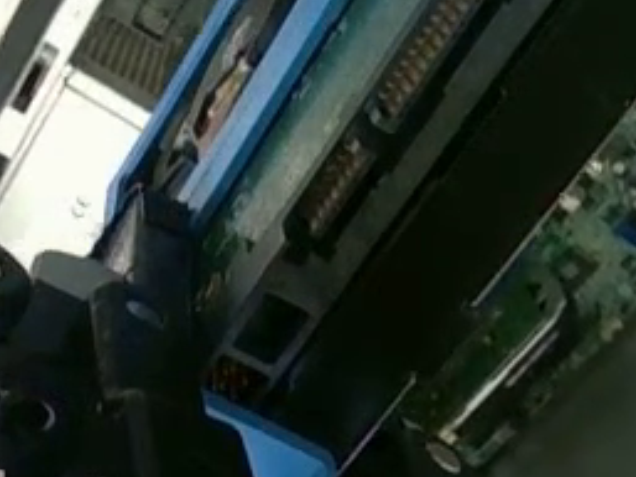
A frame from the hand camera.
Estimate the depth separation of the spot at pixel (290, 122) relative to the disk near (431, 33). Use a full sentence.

The spot at pixel (290, 122) is farther from the camera than the disk near (431, 33) by 2.2 centimeters.

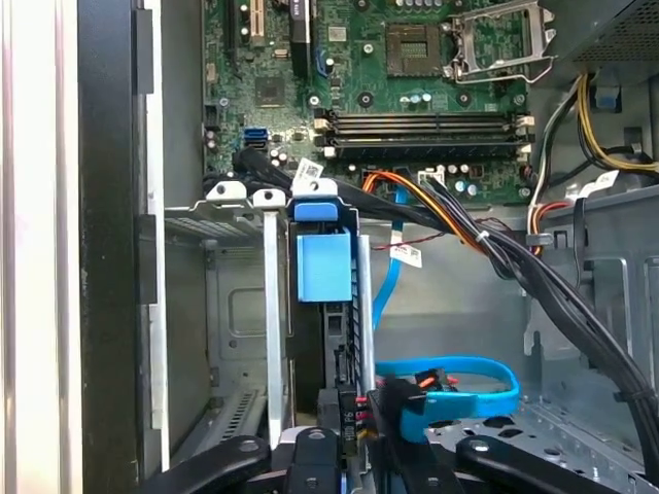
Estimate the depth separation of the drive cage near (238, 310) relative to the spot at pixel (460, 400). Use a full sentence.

The drive cage near (238, 310) is farther from the camera than the spot at pixel (460, 400) by 18.6 centimeters.

